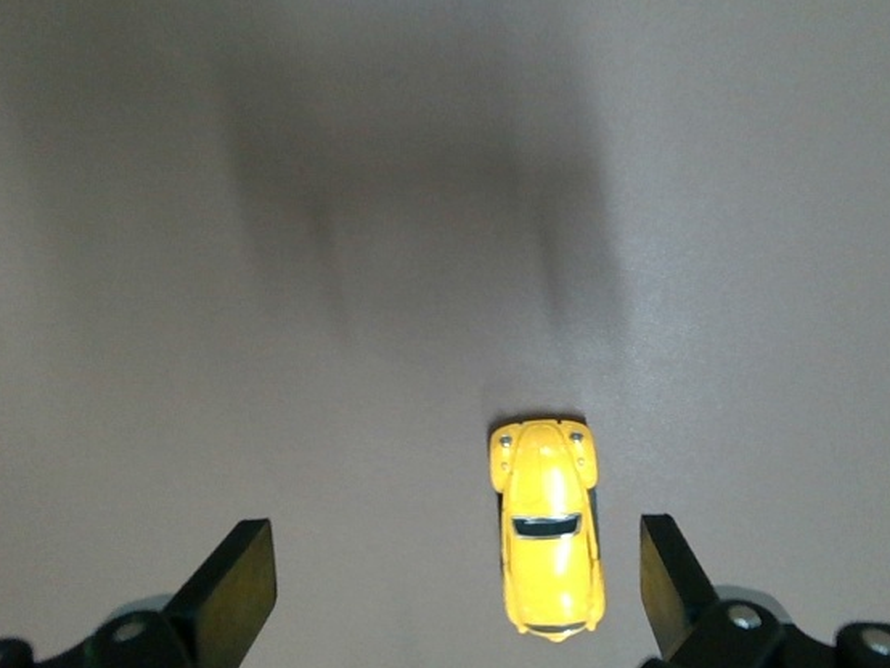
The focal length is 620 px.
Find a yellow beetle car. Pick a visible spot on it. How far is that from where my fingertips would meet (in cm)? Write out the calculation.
Where the fingertips would meet: at (459, 524), depth ≈ 16.4 cm
Yellow beetle car: at (540, 456), depth ≈ 24.4 cm
Ahead = object depth - fingertip depth = 24.4 - 16.4 = 8.0 cm
Right of the fingertips ≈ 2.7 cm
Down from the fingertips ≈ 0.3 cm
Straight-line distance = √(ahead² + right² + down²) = √(8.0² + 2.7² + 0.3²) = 8.4 cm
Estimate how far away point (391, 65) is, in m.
0.262
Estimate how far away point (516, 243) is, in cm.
27.1
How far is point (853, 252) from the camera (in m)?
0.261
